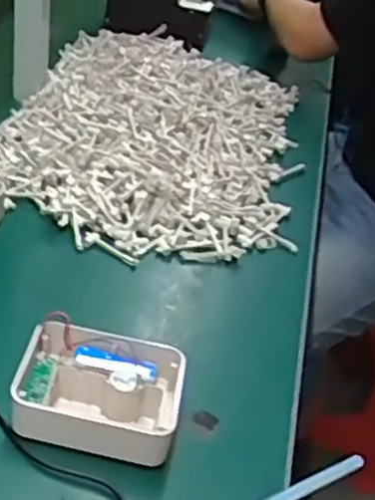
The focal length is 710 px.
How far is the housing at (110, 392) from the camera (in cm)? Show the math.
Endpoints: (14, 371), (179, 413)
Real size: about 13.8 cm
Apparent size = sqrt((179 - 14)^2 + (413 - 371)^2) = 170 px
Depth = focal length * real size / apparent size = 710 * 13.8 / 170 = 57.6 cm
